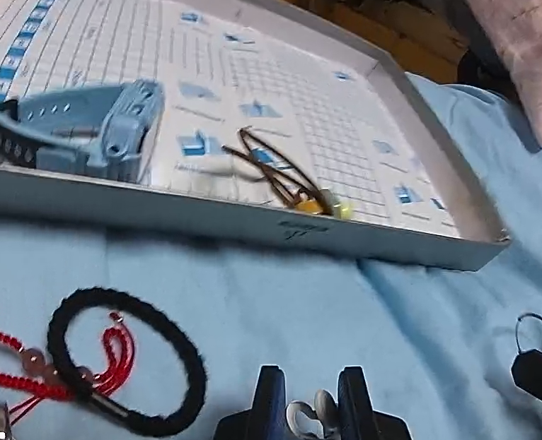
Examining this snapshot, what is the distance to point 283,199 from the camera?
219mm

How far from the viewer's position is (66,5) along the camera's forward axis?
0.248 meters

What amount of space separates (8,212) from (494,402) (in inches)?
8.44

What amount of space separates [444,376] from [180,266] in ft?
0.403

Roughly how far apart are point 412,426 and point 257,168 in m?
0.147

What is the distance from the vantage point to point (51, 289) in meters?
0.141

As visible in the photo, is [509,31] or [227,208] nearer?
[227,208]

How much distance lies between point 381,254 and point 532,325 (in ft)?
0.342

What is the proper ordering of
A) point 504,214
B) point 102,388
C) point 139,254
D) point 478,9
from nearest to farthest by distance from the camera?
1. point 102,388
2. point 139,254
3. point 504,214
4. point 478,9

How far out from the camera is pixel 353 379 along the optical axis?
0.353 ft

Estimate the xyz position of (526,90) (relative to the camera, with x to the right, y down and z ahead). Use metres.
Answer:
(0.292, -0.160, 0.431)

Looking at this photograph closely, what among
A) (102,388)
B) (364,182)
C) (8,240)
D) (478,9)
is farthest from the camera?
(478,9)

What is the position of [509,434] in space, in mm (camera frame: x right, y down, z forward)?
(100, 89, 147)

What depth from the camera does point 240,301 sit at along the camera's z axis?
17.2 centimetres

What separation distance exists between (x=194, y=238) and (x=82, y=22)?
0.560 feet

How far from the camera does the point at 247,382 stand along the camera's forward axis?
5.62 inches

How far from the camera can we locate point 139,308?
0.493 ft

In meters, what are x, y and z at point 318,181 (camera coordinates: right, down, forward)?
(0.027, -0.022, 0.250)

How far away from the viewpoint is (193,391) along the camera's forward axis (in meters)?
0.132

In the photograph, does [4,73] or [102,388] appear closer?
[102,388]

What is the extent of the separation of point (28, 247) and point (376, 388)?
0.144 metres

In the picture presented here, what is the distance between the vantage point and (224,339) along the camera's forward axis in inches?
6.11

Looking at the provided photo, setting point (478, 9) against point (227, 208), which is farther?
point (478, 9)
